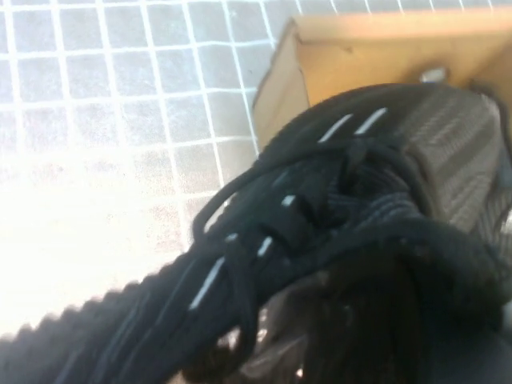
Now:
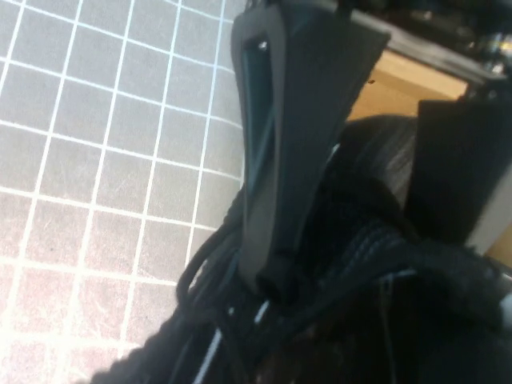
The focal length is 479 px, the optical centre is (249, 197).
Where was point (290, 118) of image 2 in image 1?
moved
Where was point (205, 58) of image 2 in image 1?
[193, 88]
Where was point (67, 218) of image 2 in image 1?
[120, 278]
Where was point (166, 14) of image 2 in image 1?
[144, 62]
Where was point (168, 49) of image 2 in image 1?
[157, 93]
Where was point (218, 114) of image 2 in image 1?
[223, 134]
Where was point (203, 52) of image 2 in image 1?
[189, 82]
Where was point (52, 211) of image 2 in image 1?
[105, 277]
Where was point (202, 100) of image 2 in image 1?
[203, 127]
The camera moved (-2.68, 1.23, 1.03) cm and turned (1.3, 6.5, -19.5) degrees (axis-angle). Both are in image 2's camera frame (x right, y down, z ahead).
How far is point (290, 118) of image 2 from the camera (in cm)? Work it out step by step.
Match in image 1: it moved, so can't triangulate
Depth ≈ 10.5 cm
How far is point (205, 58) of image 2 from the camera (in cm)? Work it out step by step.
Match in image 1: (193, 88)
Lens distortion: small
With the camera's turn undone = (193, 88) rotated by (-1.3, -6.5, 19.5) degrees = (177, 76)
Shift in x = 177 - 205 = -28 px
Pixels from centre = 177 - 249 = -72 px
Depth = (focal length × move right - pixels from centre × move ahead) / shift = (479 × (-2.68) - (-72) × 1.03) / (-28) = (-1283.72 - (-74.16)) / (-28) = -1209.56 / (-28) = 43.2 cm
